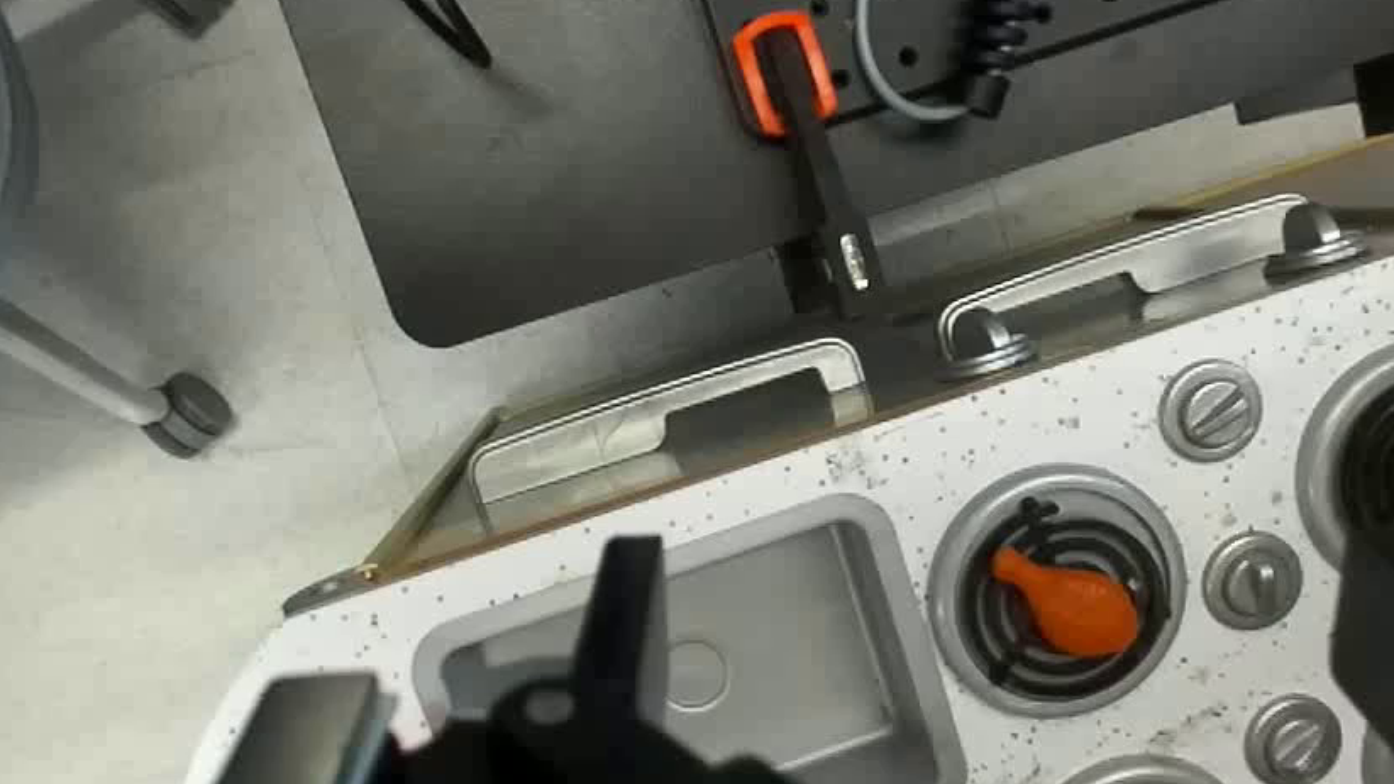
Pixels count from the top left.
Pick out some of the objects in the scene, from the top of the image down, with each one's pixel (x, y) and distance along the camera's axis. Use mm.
1. orange and black clamp: [781, 65]; 416 mm
2. gray stove knob: [1313, 241]; 650 mm
3. gray stove knob: [983, 344]; 645 mm
4. gray stove knob: [1211, 410]; 617 mm
5. gray stove knob: [1252, 579]; 635 mm
6. orange toy drumstick: [1076, 612]; 593 mm
7. black stove burner: [998, 630]; 619 mm

